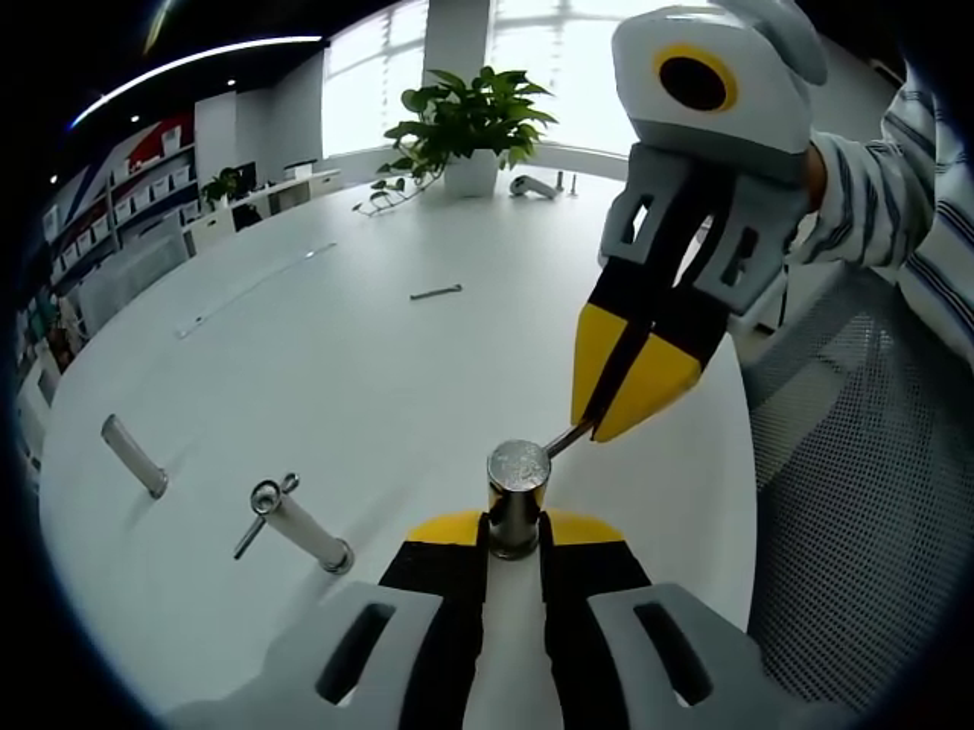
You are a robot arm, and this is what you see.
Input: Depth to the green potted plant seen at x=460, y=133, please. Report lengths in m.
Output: 0.559 m.
